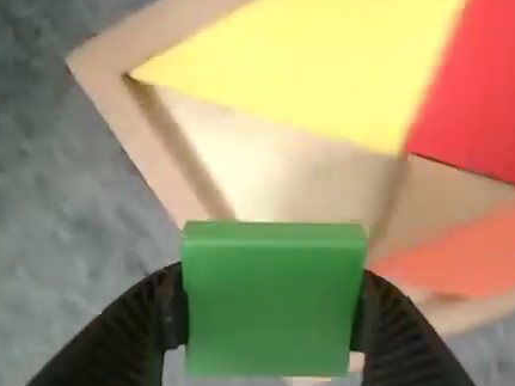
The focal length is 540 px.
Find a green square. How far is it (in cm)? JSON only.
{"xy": [271, 288], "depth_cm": 11.8}
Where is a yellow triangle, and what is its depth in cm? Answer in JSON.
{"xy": [332, 55], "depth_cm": 12.9}
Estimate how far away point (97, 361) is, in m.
0.094
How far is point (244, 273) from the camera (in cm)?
11.6
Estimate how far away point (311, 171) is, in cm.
14.7
